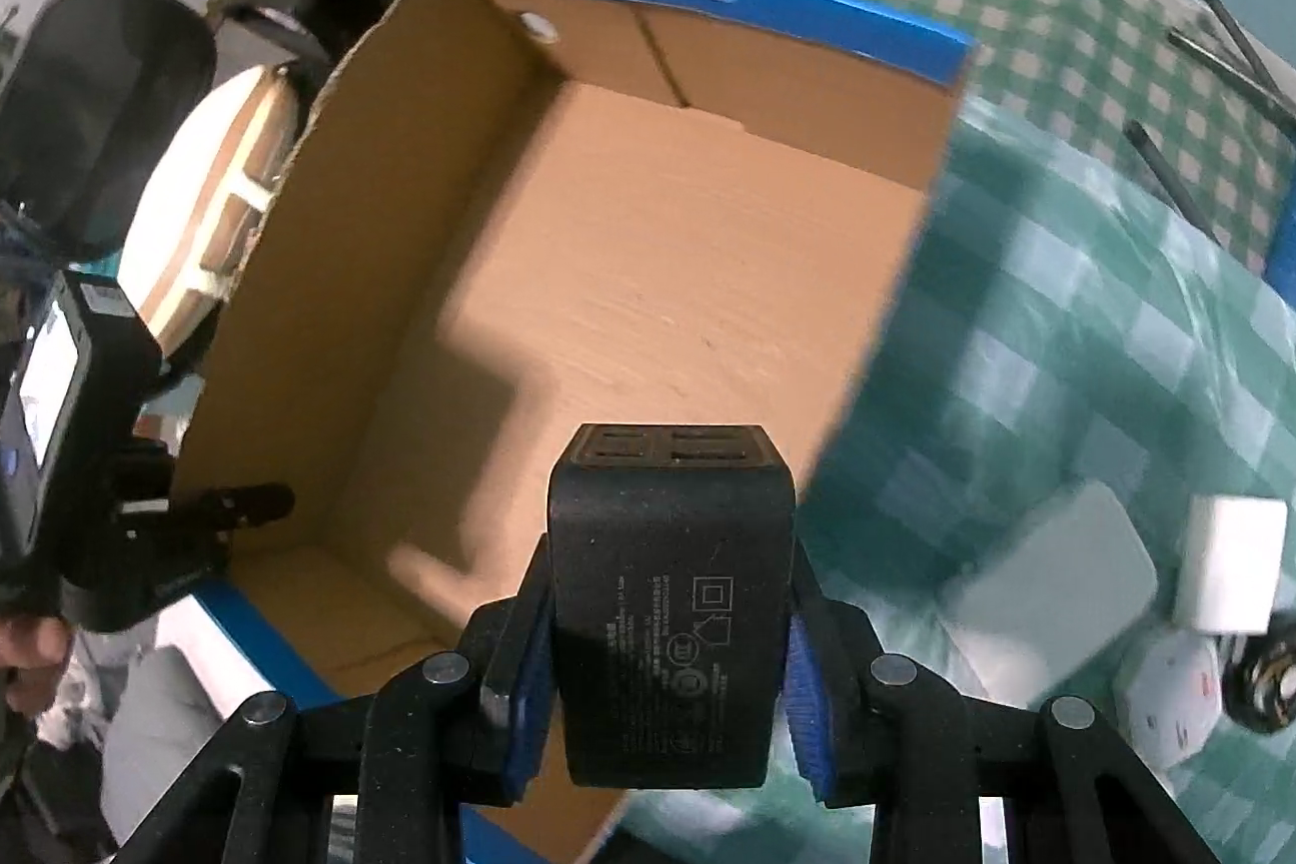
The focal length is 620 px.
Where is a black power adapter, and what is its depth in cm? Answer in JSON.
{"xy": [669, 521], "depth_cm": 9.3}
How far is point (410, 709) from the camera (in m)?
0.07
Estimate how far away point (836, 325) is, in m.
0.25
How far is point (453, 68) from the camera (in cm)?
23.8
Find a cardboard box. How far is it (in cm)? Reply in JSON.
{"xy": [579, 186], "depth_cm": 28.5}
